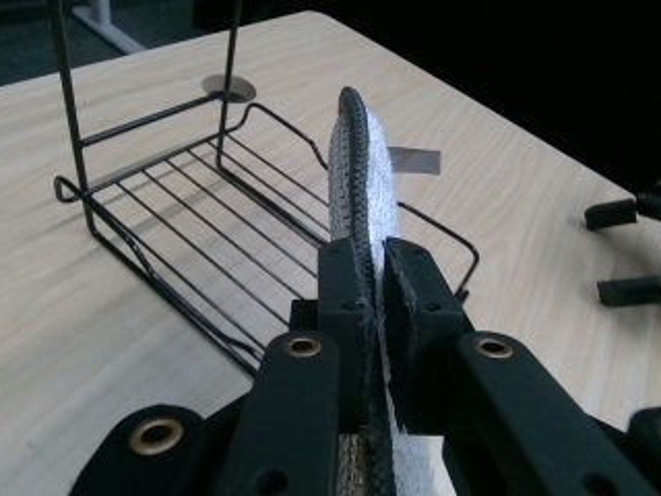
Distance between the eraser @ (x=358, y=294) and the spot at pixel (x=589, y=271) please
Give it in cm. Not found.
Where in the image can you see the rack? (x=193, y=197)
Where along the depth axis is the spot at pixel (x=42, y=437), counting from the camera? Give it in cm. 19.3
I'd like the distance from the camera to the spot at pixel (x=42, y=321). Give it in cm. 22.6
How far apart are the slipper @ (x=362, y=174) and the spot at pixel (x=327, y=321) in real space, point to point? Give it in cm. 6.5
